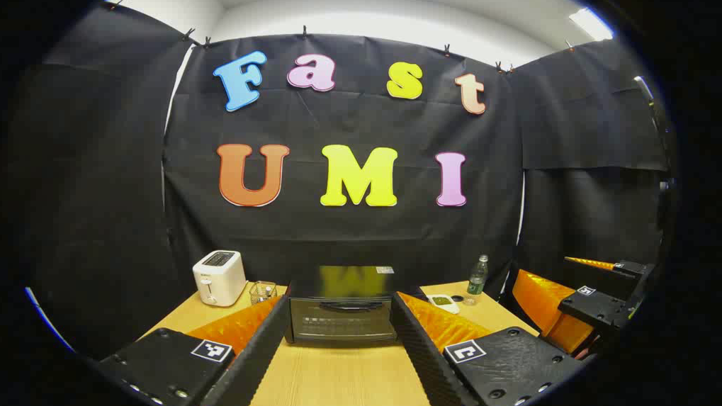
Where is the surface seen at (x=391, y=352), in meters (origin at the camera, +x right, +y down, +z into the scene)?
(0.084, 0.428, 0.452)

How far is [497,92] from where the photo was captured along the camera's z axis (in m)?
0.988

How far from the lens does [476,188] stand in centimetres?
99.8

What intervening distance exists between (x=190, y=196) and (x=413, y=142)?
103.7 cm

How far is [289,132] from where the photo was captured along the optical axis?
0.922 metres

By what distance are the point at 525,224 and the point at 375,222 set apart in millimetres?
778

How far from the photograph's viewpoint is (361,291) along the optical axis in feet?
1.600

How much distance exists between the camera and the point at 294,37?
0.854 meters

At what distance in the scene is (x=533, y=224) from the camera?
86.3 cm

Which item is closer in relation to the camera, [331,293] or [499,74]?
[331,293]

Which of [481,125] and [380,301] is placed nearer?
[380,301]

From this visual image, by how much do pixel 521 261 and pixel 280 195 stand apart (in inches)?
48.67

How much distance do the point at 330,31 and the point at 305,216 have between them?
3.743 feet

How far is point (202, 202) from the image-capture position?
2.638 feet

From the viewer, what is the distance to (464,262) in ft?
3.274

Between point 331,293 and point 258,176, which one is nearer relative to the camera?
point 331,293

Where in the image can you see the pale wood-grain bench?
(341, 393)

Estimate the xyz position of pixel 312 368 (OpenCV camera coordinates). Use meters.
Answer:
(-0.103, 0.431, 0.375)
